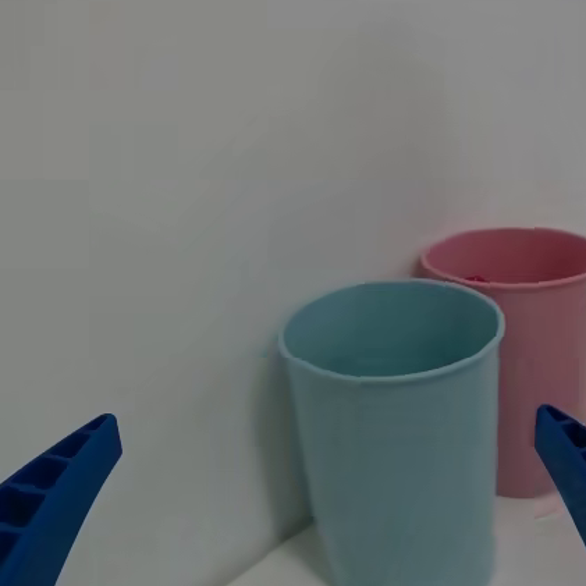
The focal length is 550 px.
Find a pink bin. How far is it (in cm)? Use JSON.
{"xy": [550, 294], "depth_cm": 44.0}
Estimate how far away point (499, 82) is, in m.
0.580
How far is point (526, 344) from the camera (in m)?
0.457
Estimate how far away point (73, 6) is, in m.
0.321
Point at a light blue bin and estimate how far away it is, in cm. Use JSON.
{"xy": [397, 412], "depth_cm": 34.2}
